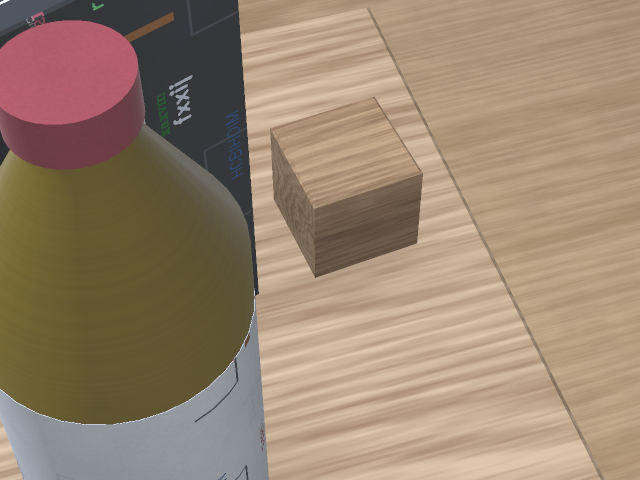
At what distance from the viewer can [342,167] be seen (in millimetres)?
451

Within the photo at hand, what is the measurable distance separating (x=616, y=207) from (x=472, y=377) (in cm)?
95.4

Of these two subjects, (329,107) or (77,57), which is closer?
(77,57)

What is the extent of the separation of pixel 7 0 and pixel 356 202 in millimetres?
162

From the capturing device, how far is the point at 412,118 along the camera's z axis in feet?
1.715

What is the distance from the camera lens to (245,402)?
33.1 cm

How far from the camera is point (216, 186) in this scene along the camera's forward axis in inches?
12.11

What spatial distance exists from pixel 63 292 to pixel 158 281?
2.0cm

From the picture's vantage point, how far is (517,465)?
0.424 meters

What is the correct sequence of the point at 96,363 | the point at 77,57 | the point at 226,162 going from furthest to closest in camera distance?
the point at 226,162, the point at 96,363, the point at 77,57

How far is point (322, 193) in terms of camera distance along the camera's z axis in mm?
444

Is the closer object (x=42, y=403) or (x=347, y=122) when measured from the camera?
(x=42, y=403)

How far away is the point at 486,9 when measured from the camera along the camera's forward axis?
61.26 inches

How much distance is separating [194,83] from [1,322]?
111 mm

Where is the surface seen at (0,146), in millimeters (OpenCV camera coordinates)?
(-83, -24, 338)

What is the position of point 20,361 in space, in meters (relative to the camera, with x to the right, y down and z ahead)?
(-0.066, 0.027, 0.287)

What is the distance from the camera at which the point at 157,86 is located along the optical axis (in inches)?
14.26

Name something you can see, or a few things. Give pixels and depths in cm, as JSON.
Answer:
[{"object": "bottle", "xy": [117, 279], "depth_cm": 27.8}]
